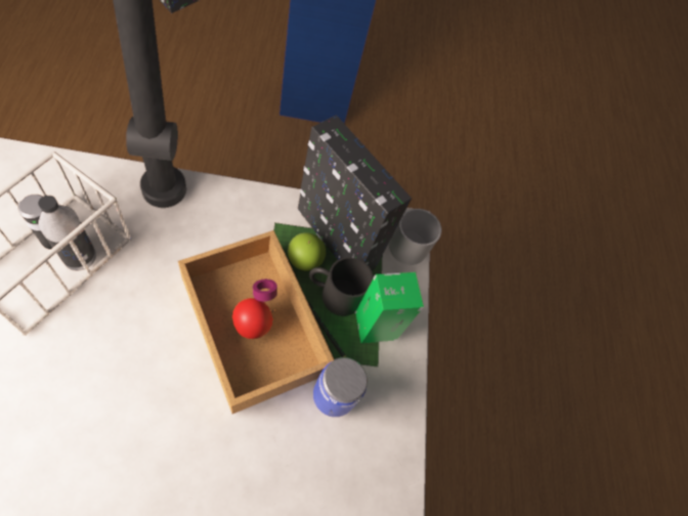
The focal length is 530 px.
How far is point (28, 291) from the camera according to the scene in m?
0.88

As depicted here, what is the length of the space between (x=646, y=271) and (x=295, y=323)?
1963 mm

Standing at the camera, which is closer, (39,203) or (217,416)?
(39,203)

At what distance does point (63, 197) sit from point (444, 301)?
1.50 meters

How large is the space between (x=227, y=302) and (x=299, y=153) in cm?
144.6

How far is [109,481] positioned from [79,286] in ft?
1.23

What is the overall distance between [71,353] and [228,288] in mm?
320

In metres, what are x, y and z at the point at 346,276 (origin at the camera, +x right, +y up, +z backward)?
(0.005, -0.040, -1.115)

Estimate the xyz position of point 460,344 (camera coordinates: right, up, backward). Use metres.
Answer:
(0.452, -0.338, -2.094)

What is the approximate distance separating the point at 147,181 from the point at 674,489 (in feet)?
6.83

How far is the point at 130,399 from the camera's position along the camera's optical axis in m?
0.94

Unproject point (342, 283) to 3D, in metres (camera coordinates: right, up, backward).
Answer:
(-0.004, -0.053, -1.122)

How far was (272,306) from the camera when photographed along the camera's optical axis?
1.07 metres

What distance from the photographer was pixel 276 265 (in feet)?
3.60

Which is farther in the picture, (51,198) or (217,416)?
(217,416)

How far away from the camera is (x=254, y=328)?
0.97m

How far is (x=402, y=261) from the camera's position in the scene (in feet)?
3.83

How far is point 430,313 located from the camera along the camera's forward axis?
2.13 metres

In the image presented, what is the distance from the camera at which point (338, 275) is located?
43.56 inches

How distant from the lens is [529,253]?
2.35 m
